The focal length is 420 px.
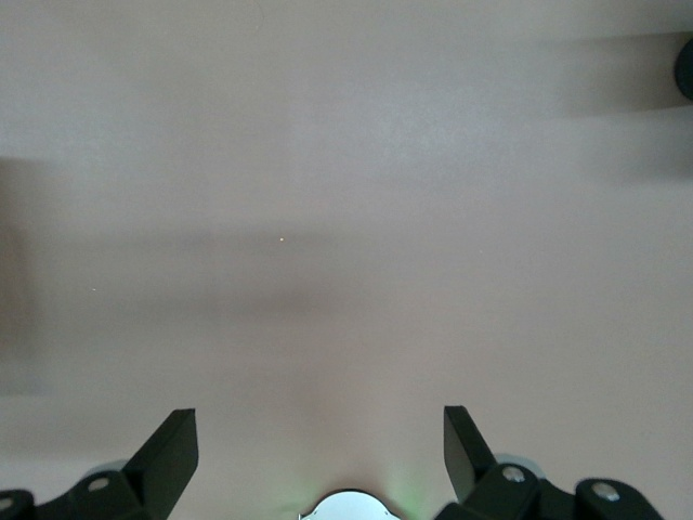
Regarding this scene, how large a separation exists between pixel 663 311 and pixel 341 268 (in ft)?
1.66

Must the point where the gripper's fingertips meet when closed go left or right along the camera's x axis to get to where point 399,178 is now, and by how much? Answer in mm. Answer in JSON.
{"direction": "right", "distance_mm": 84}

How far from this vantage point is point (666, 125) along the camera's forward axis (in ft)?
1.93

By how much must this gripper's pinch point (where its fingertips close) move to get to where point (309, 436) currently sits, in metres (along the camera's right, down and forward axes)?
(-0.058, 0.239, 0.551)

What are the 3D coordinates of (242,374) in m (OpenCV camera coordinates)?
(-0.178, 0.187, 0.693)

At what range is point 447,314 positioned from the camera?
661mm

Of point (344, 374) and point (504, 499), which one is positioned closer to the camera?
point (504, 499)

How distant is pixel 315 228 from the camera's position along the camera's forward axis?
2.091 ft

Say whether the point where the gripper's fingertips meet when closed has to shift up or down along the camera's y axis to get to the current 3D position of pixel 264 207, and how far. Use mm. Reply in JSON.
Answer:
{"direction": "up", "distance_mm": 142}

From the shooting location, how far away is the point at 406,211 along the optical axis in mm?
628

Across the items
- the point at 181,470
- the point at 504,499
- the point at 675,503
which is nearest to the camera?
the point at 504,499

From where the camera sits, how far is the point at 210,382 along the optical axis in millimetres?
698

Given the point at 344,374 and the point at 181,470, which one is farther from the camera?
the point at 344,374

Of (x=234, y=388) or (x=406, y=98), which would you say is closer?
(x=406, y=98)

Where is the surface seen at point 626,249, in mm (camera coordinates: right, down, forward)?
(420, -18, 630)

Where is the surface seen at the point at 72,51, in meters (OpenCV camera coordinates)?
(-0.395, -0.300, 0.591)

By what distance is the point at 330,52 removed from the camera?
0.58 metres

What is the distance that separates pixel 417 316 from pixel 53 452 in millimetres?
686

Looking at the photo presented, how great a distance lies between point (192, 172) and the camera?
62.5 centimetres

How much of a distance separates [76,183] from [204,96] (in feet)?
0.79

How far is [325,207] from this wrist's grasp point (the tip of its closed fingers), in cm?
48.8

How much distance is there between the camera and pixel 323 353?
0.68m

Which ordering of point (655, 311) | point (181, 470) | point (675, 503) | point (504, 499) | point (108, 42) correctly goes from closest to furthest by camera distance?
point (504, 499) → point (181, 470) → point (108, 42) → point (655, 311) → point (675, 503)

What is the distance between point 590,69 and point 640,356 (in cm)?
44.9

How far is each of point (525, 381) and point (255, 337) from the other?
0.45 metres

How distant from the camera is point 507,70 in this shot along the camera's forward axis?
1.907 ft

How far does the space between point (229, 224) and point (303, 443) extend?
392 millimetres
